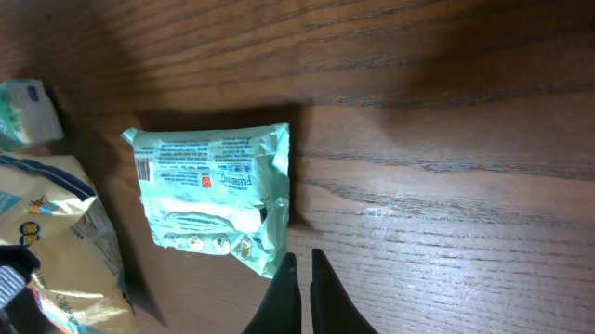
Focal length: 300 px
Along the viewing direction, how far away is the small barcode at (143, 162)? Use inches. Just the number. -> 6.8
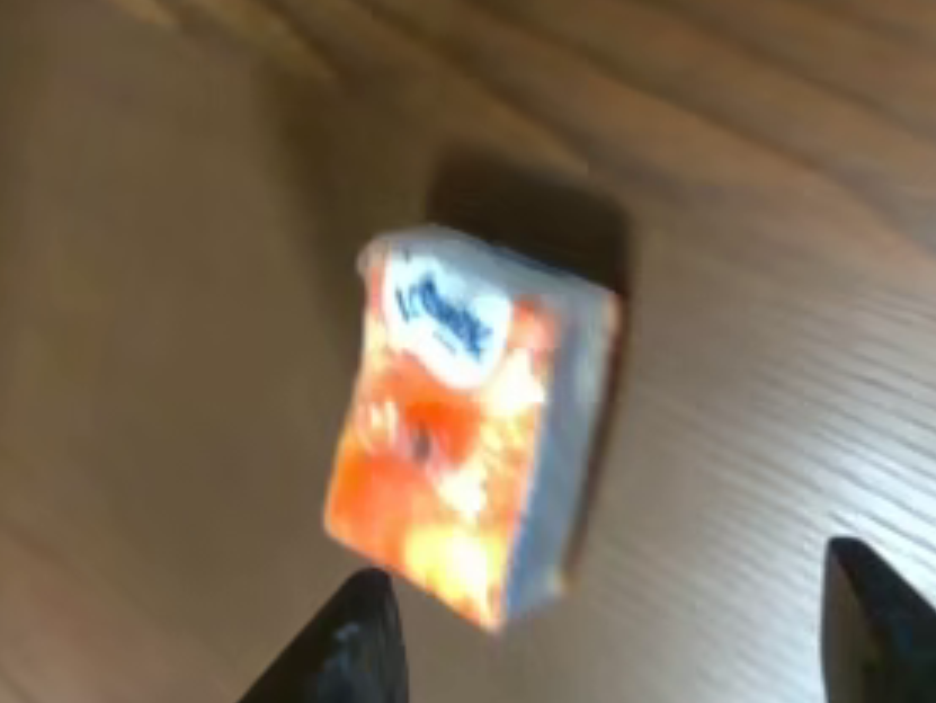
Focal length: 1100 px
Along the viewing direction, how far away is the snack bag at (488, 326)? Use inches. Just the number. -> 8.6
